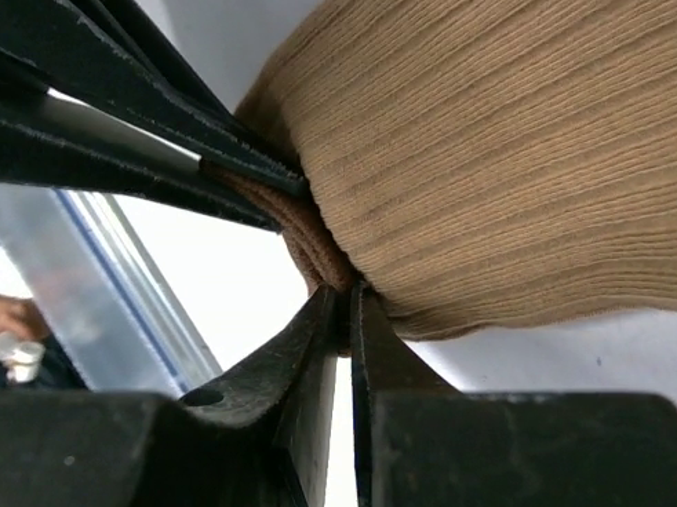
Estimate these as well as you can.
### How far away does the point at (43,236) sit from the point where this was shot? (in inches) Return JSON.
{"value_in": 18.8}

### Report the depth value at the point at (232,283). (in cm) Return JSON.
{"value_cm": 23.1}

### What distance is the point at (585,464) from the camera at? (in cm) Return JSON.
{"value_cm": 3.1}

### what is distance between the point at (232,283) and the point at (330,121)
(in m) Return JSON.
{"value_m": 0.126}

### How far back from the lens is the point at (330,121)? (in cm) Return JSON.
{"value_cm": 12.0}

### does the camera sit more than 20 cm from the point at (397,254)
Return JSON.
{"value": false}

